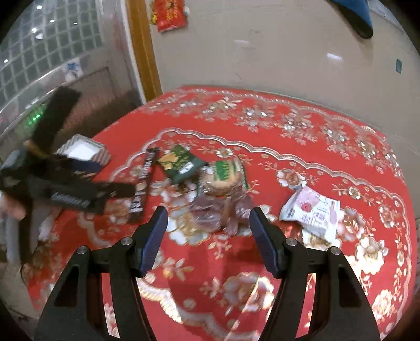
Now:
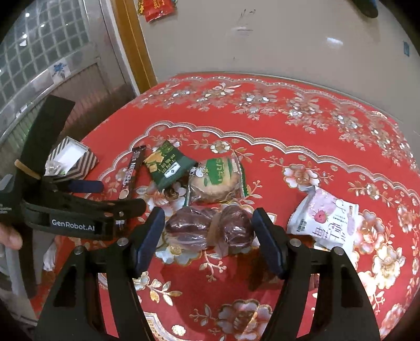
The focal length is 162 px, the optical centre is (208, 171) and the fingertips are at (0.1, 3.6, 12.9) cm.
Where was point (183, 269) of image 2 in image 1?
[194, 248]
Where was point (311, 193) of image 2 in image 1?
[299, 189]
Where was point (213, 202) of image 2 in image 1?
[219, 195]
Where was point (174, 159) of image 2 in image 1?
[188, 159]
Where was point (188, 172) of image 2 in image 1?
[197, 171]
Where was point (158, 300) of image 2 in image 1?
[171, 276]
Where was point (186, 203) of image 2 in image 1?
[198, 195]
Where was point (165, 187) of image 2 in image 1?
[179, 182]
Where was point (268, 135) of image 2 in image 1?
[265, 144]
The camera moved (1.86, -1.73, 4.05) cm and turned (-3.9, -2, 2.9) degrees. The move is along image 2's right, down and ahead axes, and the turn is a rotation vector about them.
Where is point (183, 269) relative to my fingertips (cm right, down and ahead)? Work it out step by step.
In image 1: (194, 248)
Lens distortion: too large to triangulate
Depth by eye ≈ 13.1 cm
Right of the camera ≈ -2.3 cm
Down from the camera ≈ 9.2 cm
From the fingertips = (right, down, depth) − fingertips = (-2.3, 9.2, 13.1) − (0.1, 3.6, 12.9) = (-2.4, 5.6, 0.2) cm
Between the fingers? no
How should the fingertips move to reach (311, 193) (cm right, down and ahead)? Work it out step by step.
In image 1: (299, 189)
Lens distortion: large, but it mostly cancels out here
Corrected for the turn = (299, 189) rotated by (3.9, 2, -2.9) degrees = (307, 173)
Shift in y = 173 − 193 = -20 px
Pixels from centre = 173 − 171 = 2 px
Depth = (focal length × move down − pixels from centre × move ahead) ÷ shift = (162 × (-1.73) − 2 × 4.05) ÷ (-20) = (-280.26 − 8.1) ÷ (-20) = -288.36 ÷ (-20) = 14.4 cm
Right of the camera ≈ 10.9 cm
Down from the camera ≈ 2.3 cm
From the fingertips = (right, down, depth) − fingertips = (10.9, 2.3, 14.4) − (0.1, 3.6, 12.9) = (10.8, -1.3, 1.5) cm
Between the fingers? no
